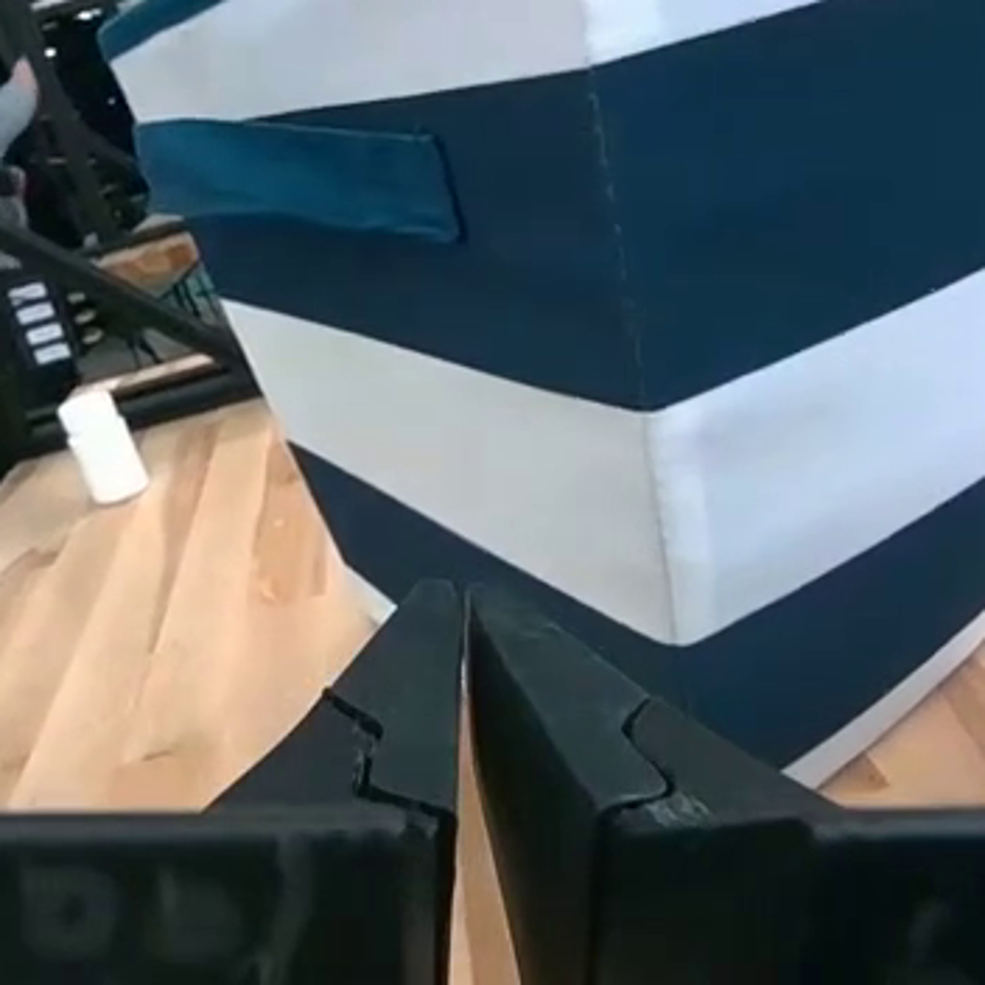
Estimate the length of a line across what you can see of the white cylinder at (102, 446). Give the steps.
Real span: about 8.0 cm
Edges: (78, 393), (126, 500)
Apparent span = sqrt((126 - 78)^2 + (500 - 393)^2) = 117 px
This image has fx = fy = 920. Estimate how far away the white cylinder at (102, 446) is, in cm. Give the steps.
Depth = focal length * real span / apparent span = 920 * 8.0 / 117 = 62.9 cm
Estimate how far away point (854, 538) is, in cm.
22.5
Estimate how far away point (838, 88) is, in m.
0.16
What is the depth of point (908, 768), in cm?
27.7
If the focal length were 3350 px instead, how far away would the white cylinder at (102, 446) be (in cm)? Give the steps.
Depth = focal length * real span / apparent span = 3350 * 8.0 / 117 = 229.1 cm
